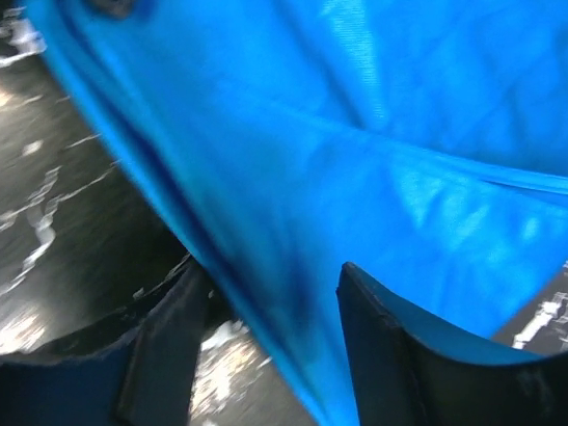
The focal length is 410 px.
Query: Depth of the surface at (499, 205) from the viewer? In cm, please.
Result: Looks like 19.6 cm.
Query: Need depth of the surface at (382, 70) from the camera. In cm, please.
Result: 17.7 cm from the camera.
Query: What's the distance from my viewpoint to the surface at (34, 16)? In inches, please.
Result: It's roughly 4.9 in from the lens.
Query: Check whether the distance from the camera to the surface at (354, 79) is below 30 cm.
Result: yes
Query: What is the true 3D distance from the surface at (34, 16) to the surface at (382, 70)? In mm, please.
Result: 131 mm
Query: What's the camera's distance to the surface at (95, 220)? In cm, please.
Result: It's 13.6 cm away.
